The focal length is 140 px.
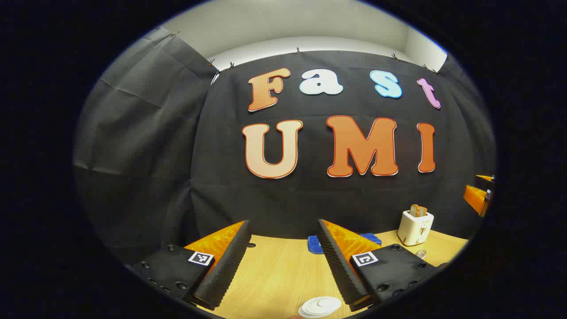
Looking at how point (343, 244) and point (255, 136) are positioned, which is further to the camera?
point (255, 136)

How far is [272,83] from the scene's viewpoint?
75.5 centimetres

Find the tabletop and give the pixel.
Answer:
(274, 270)

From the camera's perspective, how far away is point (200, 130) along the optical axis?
0.742 metres

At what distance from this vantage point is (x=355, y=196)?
59.5 cm

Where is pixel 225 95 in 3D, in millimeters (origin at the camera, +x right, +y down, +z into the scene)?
(-383, -505, 783)

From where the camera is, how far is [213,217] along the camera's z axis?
709 mm

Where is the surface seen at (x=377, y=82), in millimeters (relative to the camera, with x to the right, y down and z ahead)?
(553, -536, 573)

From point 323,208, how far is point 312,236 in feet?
0.648

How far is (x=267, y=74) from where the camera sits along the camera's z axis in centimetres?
76.7

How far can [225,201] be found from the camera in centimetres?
74.0

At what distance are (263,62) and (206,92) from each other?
0.485 m

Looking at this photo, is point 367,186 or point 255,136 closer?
point 367,186

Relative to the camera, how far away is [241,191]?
754 mm

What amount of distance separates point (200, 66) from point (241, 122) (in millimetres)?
689

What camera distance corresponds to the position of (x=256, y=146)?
2.466ft

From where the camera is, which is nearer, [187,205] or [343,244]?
[343,244]

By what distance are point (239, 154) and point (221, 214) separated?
16.60 inches
